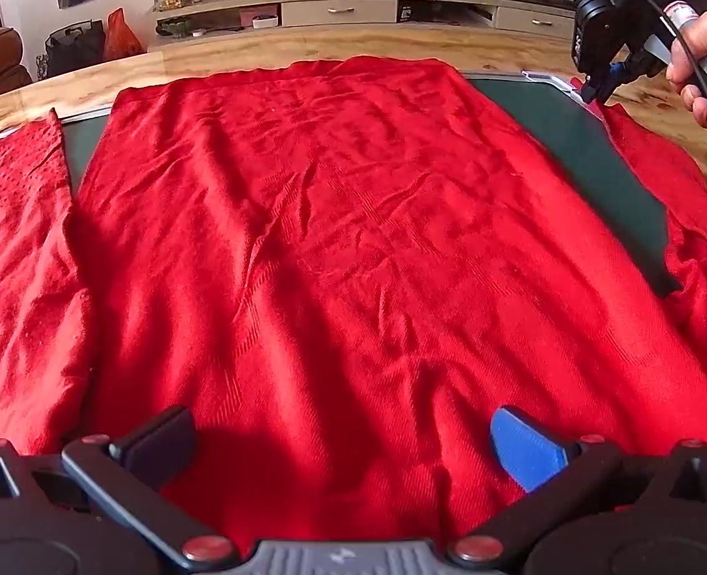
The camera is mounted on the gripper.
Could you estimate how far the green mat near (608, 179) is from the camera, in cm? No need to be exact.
29 cm
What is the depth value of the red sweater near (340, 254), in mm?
216 mm
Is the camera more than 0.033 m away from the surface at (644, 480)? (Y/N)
Y
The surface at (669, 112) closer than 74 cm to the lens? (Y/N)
Y
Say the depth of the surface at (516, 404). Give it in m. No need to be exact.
0.16 m
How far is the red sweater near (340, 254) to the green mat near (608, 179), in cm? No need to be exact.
21 cm
